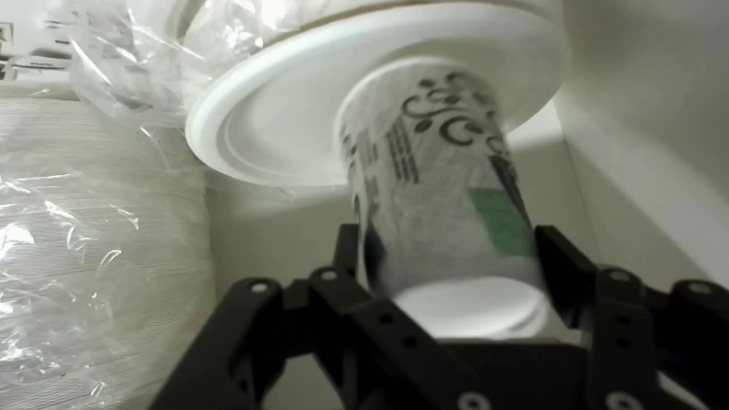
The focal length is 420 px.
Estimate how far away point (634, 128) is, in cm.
27.8
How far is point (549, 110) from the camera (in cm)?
40.0
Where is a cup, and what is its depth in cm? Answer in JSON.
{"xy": [449, 259], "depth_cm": 13.5}
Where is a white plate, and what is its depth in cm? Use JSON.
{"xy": [262, 114], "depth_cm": 24.7}
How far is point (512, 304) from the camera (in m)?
0.137
